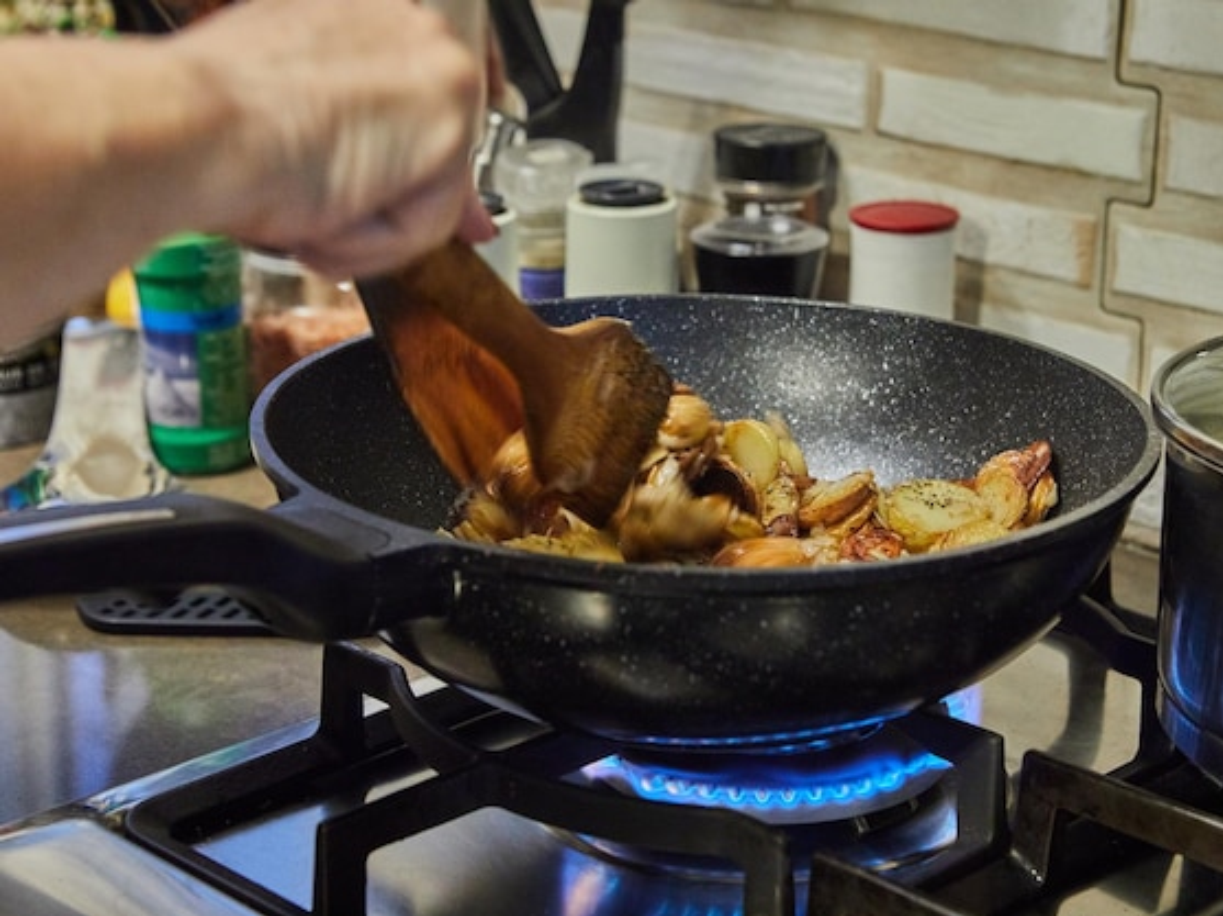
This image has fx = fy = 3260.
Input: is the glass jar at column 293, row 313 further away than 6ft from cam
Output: No.
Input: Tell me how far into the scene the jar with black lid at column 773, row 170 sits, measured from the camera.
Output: 4.4ft.
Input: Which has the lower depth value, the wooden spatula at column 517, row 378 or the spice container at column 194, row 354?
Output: The wooden spatula.
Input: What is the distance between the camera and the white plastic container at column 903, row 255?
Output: 4.3ft.
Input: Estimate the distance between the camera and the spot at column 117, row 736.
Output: 3.7ft.
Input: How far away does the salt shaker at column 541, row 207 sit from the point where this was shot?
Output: 4.7ft.
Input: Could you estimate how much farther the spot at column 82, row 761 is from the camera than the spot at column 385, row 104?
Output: 0.6ft.
